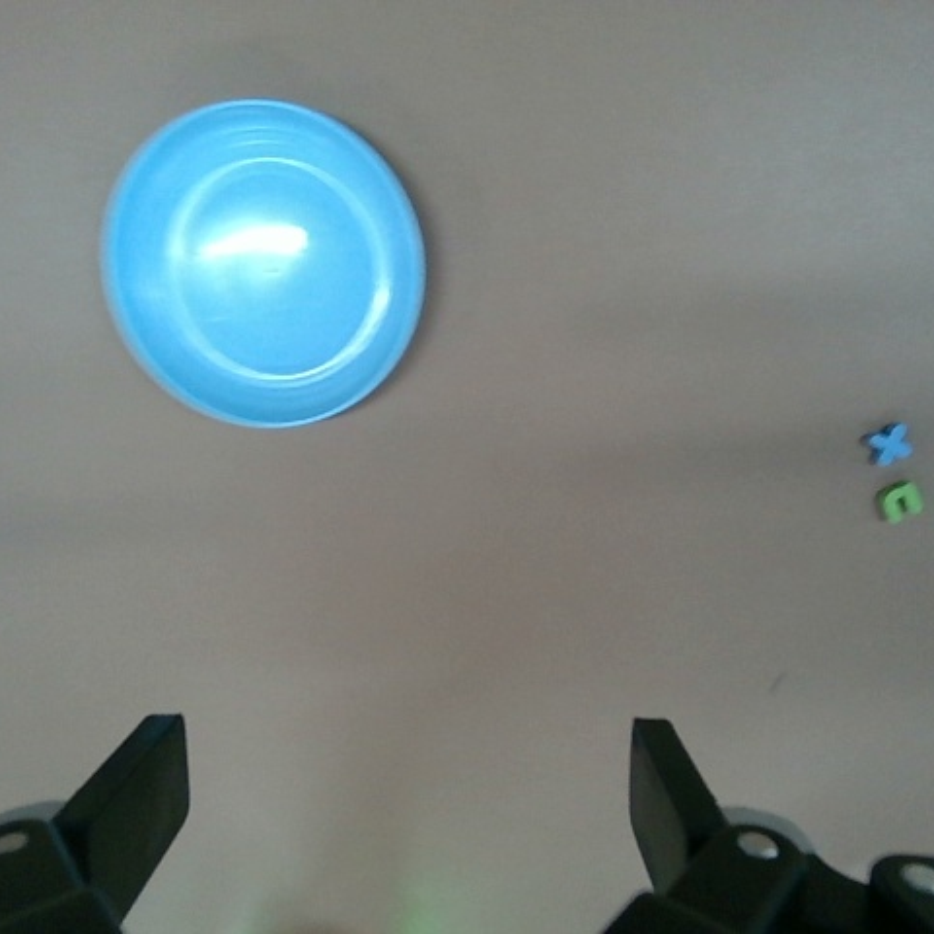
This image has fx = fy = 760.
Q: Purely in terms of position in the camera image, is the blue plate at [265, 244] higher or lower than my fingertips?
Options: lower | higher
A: higher
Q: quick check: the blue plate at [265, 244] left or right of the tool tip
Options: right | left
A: left
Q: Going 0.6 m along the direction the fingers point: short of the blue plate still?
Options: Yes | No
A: No
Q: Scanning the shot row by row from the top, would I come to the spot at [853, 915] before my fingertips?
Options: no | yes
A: no
